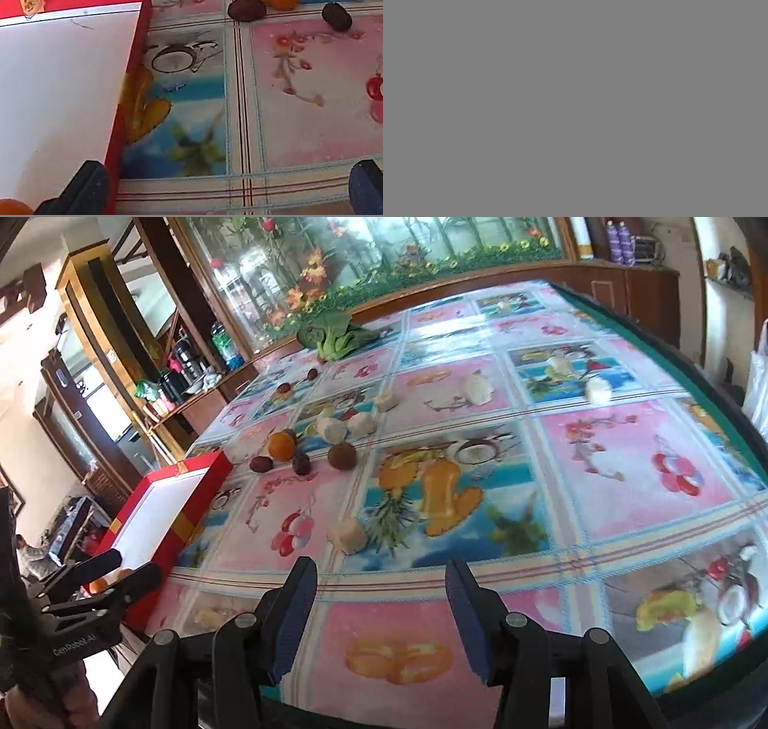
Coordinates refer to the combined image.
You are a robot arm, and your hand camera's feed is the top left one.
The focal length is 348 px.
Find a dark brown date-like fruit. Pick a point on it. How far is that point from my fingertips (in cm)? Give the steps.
Where the fingertips would meet: at (227, 164), depth ≈ 13.1 cm
Dark brown date-like fruit: at (247, 10), depth ≈ 26.6 cm
Ahead = object depth − fingertip depth = 26.6 − 13.1 = 13.5 cm
Right of the fingertips ≈ 1.5 cm
Down from the fingertips ≈ -8.4 cm
Straight-line distance = √(ahead² + right² + down²) = √(13.5² + 1.5² + (-8.4)²) = 16.0 cm
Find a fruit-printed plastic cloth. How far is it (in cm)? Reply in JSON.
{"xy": [344, 97], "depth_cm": 21.2}
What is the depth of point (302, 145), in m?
0.192
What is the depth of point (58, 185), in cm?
17.9
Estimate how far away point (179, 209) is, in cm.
17.2
